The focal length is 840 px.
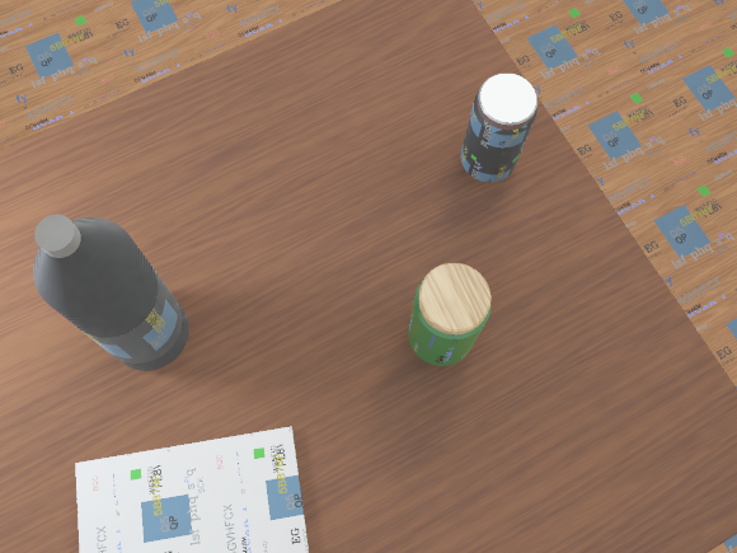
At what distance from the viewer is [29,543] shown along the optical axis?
0.870m

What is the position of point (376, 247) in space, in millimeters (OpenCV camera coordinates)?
(10, -34, 972)

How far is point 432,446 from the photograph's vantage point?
35.58 inches

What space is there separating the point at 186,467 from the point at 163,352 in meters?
0.121

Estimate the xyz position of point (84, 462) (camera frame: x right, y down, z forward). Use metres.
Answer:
(-0.295, 0.193, 0.886)

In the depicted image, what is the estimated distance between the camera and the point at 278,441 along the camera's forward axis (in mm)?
894

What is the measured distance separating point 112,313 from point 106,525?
0.270 m

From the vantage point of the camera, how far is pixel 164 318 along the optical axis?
82.9cm

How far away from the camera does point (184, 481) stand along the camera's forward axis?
881 mm

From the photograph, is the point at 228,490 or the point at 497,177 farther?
the point at 497,177

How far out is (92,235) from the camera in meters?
0.677

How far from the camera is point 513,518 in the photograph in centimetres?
88.3

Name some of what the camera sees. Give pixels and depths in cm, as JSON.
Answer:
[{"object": "bottle", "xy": [108, 290], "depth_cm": 69.6}, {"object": "book", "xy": [191, 524], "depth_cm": 86.8}, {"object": "jar", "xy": [449, 313], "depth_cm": 79.3}]

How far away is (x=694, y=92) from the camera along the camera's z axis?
6.590 ft

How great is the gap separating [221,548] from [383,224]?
0.392 m

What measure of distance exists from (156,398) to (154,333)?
0.392ft
